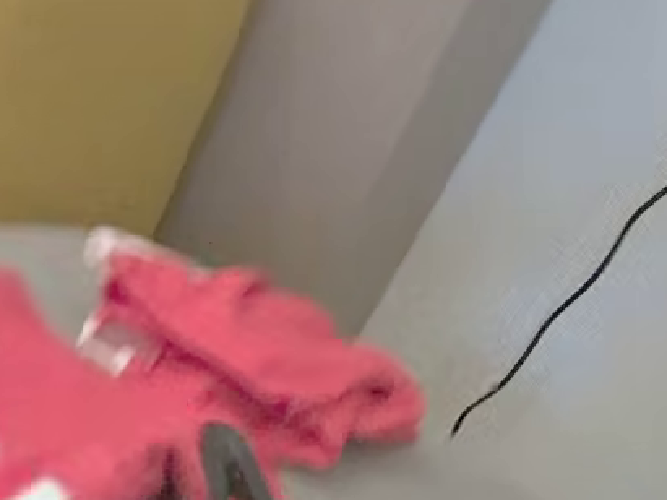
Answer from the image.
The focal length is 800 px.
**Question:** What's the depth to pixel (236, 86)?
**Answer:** Looks like 0.812 metres.

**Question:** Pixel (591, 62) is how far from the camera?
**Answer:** I'd estimate 0.856 metres.

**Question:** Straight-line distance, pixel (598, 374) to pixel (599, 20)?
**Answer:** The distance is about 0.349 metres.

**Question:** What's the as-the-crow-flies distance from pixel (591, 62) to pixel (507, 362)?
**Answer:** Best guess: 0.311 metres.

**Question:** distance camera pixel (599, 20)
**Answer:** Close to 0.851 metres.

